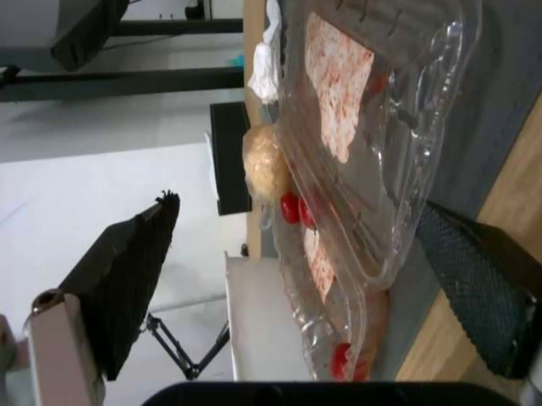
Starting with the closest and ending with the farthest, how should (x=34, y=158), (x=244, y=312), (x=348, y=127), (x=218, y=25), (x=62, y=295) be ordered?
(x=62, y=295)
(x=348, y=127)
(x=244, y=312)
(x=34, y=158)
(x=218, y=25)

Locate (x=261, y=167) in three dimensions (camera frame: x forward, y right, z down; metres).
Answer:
(0.350, -0.013, -0.031)

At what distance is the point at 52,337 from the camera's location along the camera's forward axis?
64mm

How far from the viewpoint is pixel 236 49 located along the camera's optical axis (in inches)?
52.31

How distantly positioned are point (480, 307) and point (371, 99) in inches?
4.53

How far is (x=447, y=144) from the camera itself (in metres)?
0.122

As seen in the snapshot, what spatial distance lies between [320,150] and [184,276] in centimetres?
89.9

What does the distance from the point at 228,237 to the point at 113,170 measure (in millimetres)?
399

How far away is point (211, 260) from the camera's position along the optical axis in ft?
3.354

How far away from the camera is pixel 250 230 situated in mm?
873

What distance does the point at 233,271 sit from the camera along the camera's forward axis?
0.346 meters

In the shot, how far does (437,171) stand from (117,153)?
0.804 m

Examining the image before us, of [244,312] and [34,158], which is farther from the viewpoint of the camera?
[34,158]

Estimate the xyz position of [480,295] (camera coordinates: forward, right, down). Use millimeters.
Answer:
(81, 62, 21)

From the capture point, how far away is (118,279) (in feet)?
0.269

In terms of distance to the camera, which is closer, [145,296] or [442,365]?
[145,296]

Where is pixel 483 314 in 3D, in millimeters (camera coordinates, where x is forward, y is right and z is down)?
(80, 62, 25)

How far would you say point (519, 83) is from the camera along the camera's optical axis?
9.2 cm

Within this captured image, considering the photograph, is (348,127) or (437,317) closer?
(437,317)

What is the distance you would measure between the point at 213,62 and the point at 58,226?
0.744 m

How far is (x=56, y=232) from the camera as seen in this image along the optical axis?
0.810 meters

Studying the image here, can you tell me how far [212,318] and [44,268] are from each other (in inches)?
22.66

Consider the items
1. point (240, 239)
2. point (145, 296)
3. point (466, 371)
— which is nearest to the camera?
point (145, 296)
